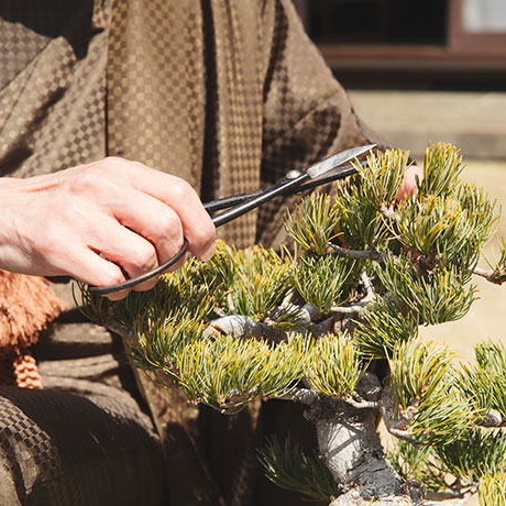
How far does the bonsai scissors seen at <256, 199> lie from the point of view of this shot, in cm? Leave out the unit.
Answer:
64.1
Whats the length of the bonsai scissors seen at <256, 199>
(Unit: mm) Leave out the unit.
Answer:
170
